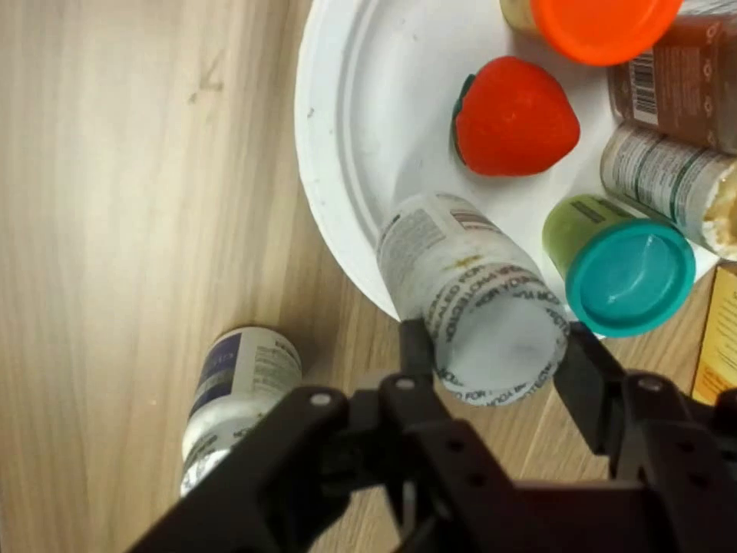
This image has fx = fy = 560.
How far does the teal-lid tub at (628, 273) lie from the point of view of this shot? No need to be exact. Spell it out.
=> Two hundred twenty-five millimetres
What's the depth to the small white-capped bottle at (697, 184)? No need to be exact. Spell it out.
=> One hundred ninety millimetres
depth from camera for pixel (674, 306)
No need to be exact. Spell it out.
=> Two hundred twenty-four millimetres
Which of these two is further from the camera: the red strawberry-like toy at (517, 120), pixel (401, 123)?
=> Pixel (401, 123)
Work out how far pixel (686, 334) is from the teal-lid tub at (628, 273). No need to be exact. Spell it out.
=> One hundred ten millimetres
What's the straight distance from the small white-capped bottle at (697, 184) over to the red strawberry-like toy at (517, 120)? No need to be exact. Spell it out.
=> Sixty-six millimetres
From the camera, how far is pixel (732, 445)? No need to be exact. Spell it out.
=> One hundred eleven millimetres
